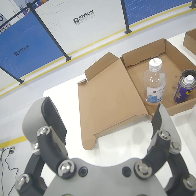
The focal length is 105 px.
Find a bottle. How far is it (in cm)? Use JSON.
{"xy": [154, 83], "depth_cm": 28.9}
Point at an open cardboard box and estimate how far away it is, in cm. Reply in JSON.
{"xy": [106, 92], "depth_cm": 44.4}
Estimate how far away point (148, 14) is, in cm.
203.3
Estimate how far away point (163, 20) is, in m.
1.974
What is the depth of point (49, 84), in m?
2.118
